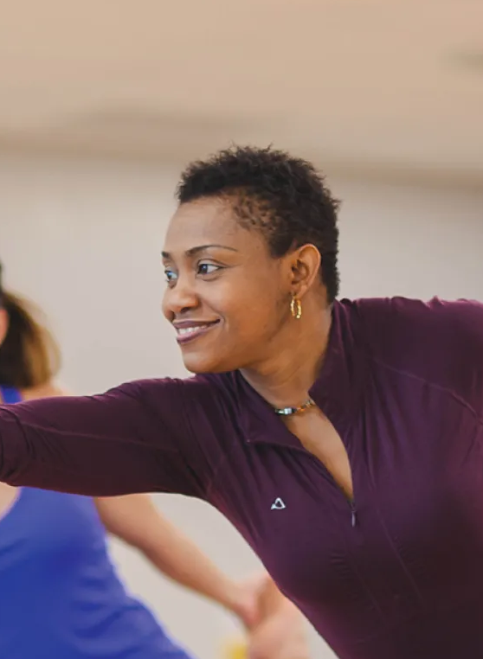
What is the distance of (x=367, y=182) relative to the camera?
30.6 ft

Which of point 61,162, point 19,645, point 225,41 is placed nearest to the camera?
point 19,645

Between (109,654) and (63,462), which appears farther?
(109,654)

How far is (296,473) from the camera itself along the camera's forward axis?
375 centimetres

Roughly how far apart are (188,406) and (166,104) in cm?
388

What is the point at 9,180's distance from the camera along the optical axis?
28.0 feet

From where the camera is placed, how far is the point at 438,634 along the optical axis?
375cm

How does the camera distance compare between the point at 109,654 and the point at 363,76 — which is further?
the point at 363,76

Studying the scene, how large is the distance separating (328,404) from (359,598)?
237 mm

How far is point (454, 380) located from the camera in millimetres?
3751

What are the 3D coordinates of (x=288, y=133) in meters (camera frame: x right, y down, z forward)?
(0.12, -0.51, 8.31)

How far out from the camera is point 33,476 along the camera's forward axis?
3687 millimetres

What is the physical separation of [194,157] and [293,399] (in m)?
4.90

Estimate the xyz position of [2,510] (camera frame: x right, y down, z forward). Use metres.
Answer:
(-0.41, 0.31, 5.47)

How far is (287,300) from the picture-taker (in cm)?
376

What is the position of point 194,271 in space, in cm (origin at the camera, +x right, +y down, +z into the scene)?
(-5, -7, 370)

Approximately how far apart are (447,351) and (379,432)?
0.13 metres

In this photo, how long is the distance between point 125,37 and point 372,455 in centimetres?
292

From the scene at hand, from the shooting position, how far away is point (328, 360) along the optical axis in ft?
12.5

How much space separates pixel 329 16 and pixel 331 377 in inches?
98.9

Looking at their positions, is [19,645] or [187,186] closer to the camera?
[187,186]

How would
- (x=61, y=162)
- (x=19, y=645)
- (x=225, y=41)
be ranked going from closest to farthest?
(x=19, y=645), (x=225, y=41), (x=61, y=162)

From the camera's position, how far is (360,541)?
3.66 meters
